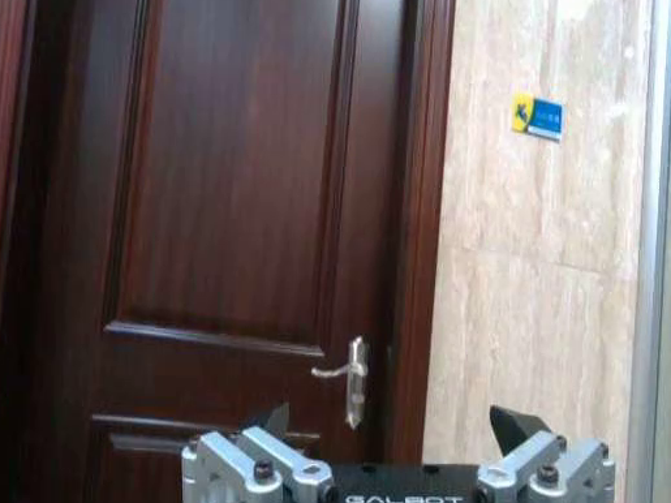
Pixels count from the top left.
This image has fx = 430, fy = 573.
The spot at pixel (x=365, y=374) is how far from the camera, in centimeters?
90.6 cm.
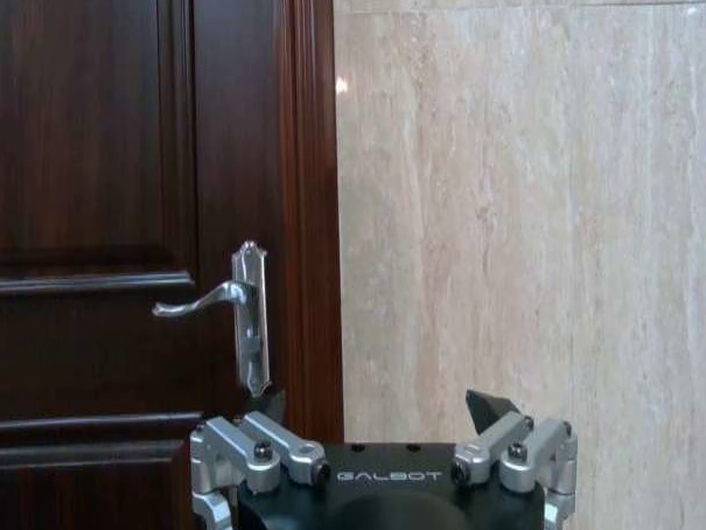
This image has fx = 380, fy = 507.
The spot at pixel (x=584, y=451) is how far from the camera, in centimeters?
39.5 cm.
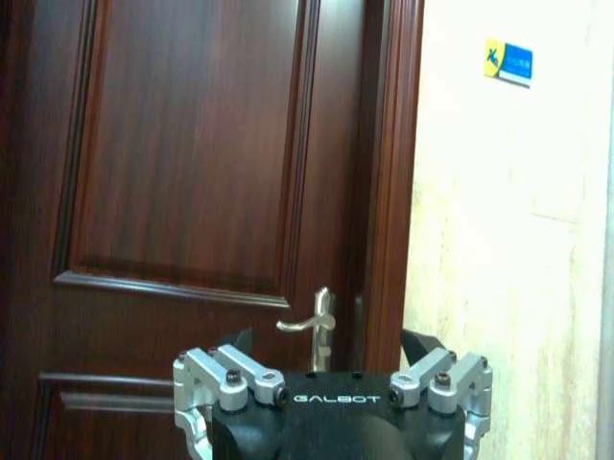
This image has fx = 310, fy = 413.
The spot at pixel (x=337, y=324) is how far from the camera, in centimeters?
65.7 cm.
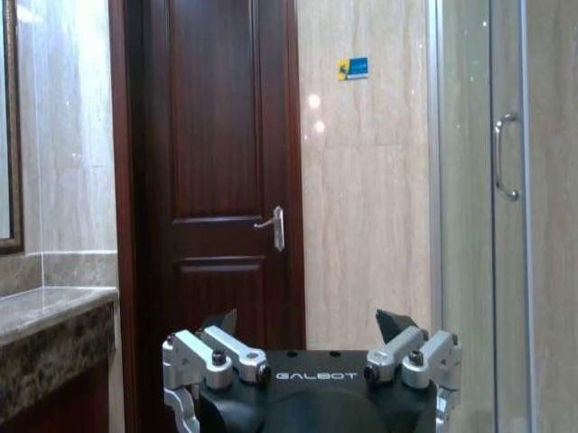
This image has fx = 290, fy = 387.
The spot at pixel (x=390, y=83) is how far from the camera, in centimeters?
117.5 cm.
